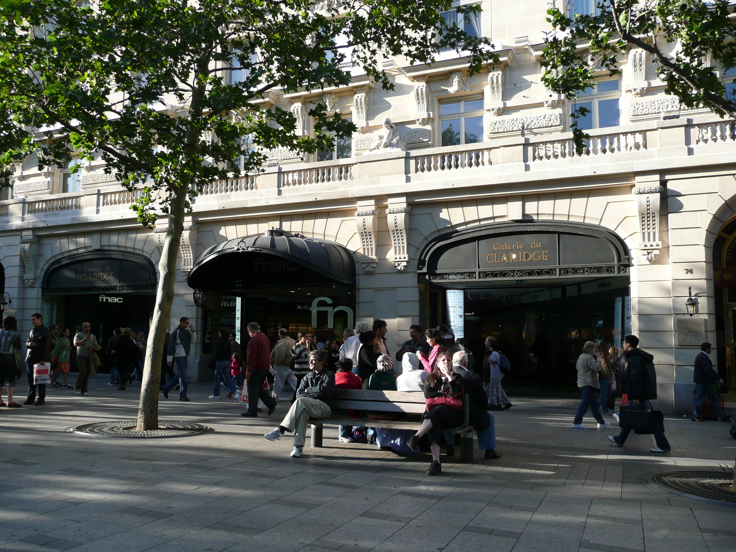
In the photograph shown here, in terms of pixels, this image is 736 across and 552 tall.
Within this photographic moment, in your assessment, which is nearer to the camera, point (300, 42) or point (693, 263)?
point (300, 42)

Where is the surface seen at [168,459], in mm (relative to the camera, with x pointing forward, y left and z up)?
(7160, 2401, -2208)

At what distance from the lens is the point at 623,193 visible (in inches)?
558

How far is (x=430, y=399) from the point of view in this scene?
704 cm

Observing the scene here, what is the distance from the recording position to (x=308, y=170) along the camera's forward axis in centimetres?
1722

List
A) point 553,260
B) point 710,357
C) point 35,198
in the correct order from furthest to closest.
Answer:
point 35,198 → point 553,260 → point 710,357

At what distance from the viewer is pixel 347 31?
1083cm

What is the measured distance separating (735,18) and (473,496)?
44.5 ft

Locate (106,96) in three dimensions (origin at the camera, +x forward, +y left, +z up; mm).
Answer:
(11391, 5000, 3430)

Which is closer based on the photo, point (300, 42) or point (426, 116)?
point (300, 42)

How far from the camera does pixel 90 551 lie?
403cm

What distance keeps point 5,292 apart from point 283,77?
1735cm

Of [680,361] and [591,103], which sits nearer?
[680,361]

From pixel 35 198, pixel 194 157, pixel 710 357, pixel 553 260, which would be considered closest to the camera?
pixel 194 157

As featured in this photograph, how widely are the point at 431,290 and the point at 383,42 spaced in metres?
6.70

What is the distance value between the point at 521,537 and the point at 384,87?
30.2 feet

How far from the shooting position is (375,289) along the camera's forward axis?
16.2 meters

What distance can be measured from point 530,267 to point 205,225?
990 cm

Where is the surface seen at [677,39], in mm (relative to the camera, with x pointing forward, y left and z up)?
(14469, -7508, 5741)

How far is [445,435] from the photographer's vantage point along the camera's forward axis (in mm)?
7715

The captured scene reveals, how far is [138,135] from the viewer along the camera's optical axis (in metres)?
10.3

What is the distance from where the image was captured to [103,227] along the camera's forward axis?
786 inches

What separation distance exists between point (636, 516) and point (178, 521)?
12.7 ft
